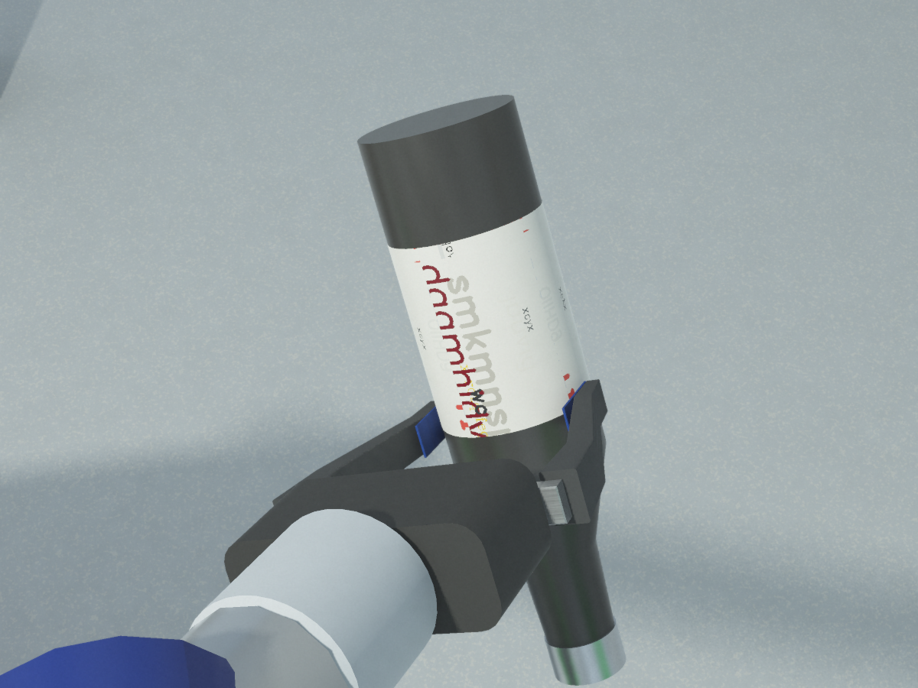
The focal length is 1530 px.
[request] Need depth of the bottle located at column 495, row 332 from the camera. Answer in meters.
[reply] Approx. 0.56 m
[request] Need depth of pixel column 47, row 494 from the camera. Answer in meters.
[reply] Approx. 2.00 m
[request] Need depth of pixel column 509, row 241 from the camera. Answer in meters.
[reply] Approx. 0.55 m
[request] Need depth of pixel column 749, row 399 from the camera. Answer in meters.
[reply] Approx. 2.15 m
